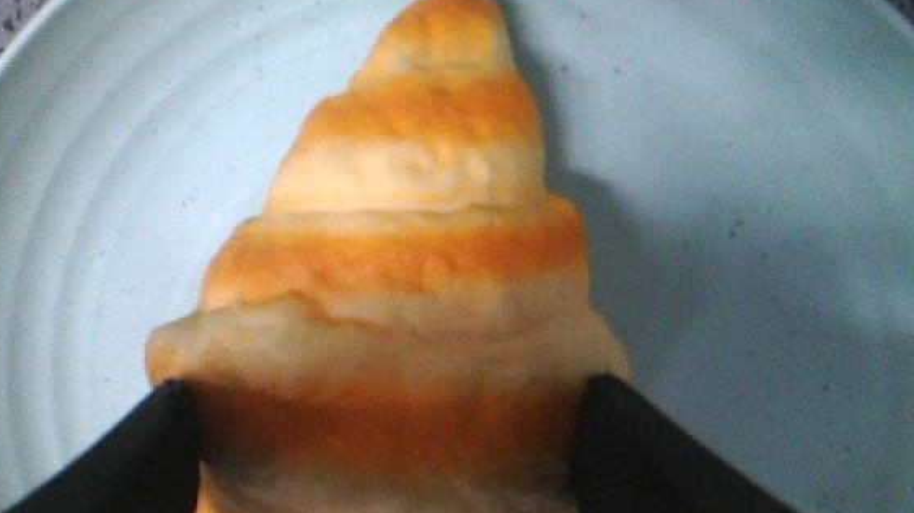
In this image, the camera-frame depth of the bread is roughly 4 inches.
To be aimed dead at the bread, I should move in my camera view up.
